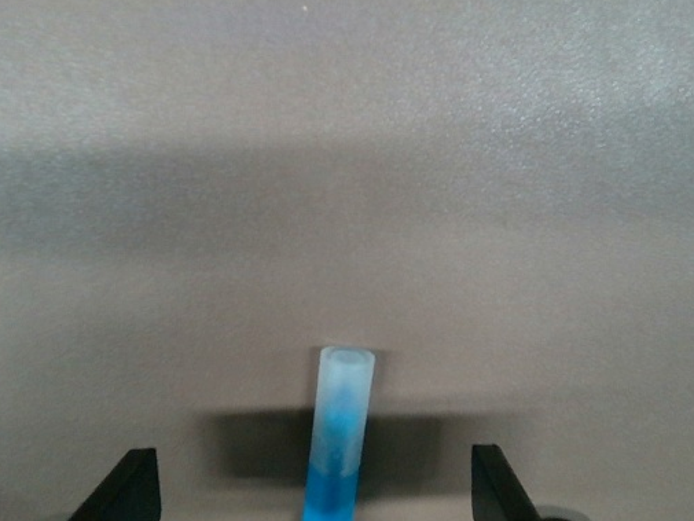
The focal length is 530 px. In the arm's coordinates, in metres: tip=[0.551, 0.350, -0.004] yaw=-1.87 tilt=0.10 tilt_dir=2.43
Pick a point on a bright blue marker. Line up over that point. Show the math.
Bright blue marker: pixel (337, 487)
Spot straight below the gripper: (316, 455)
Offset right in the image ≈ 0.008 m
Offset up in the image ≈ -0.002 m
Image right, in the arm's axes = (cos(yaw), sin(yaw)) = (cos(-1.87), sin(-1.87)) = (-0.295, -0.956)
Image up, in the arm's axes = (-sin(yaw), cos(yaw)) = (0.956, -0.295)
Move = offset right · image right + offset up · image up = 0.008 · (-0.295, -0.956) + (-0.002) · (0.956, -0.295) = (-0.004, -0.007) m
New position = tip + move = (0.551, 0.350) + (-0.004, -0.007) = (0.547, 0.343) m
Distance to move = √((-0.004)² + (-0.007)²) = 0.008 m
Lined up to begin with (within 0.02 m)? 0.008 < 0.02, so yes
